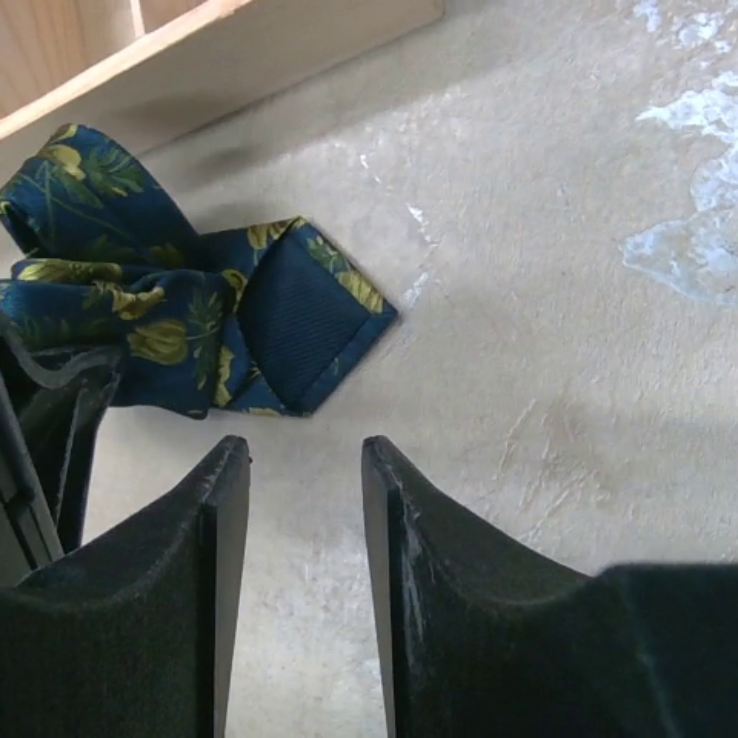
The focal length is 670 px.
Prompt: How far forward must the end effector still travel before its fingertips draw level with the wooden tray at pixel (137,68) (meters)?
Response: around 0.126 meters

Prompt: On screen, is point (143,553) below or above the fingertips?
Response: below

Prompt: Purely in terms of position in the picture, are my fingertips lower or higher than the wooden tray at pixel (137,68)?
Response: lower

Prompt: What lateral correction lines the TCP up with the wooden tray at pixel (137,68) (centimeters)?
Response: 5.3 centimeters left

